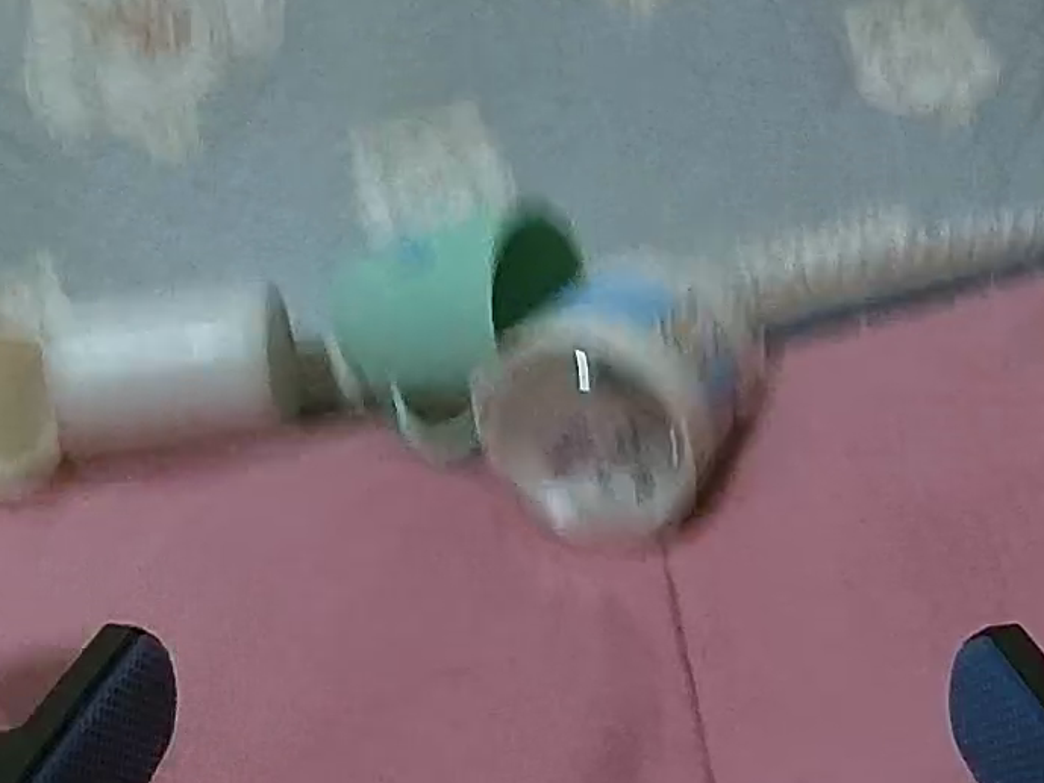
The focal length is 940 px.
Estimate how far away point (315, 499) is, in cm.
35.9
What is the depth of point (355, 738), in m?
0.233
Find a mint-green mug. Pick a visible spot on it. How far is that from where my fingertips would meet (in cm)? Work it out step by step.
Where the fingertips would meet: pixel (573, 620), depth ≈ 12.9 cm
Mint-green mug: pixel (428, 306), depth ≈ 37.5 cm
Forward = object depth − fingertip depth = 37.5 − 12.9 = 24.6 cm
Right of the fingertips ≈ -5.7 cm
Down from the fingertips ≈ -5.9 cm
Distance = √(forward² + right² + down²) = √(24.6² + (-5.7)² + (-5.9)²) = 25.9 cm
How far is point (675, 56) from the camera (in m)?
0.507
